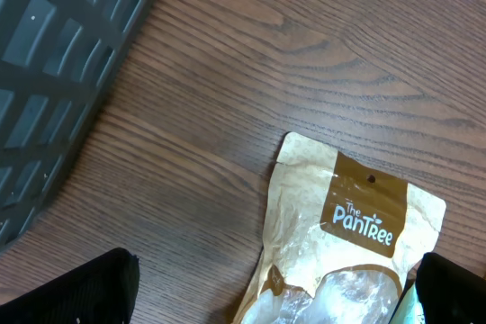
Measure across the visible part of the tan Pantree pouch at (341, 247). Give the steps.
Actual size ~ 12.3 cm
Edges: (263, 227), (411, 266)
Size in pixels = sqrt((411 - 263)**2 + (266 - 227)**2) = 153 px
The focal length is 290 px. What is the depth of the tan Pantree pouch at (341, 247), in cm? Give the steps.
Depth = focal length * actual size / size in pixels = 290 * 12.3 / 153 = 23.3 cm
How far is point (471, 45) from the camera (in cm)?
24.4
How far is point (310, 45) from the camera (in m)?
0.23
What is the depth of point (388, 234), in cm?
22.0
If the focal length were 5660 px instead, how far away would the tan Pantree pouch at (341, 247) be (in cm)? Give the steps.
Depth = focal length * actual size / size in pixels = 5660 * 12.3 / 153 = 455.0 cm
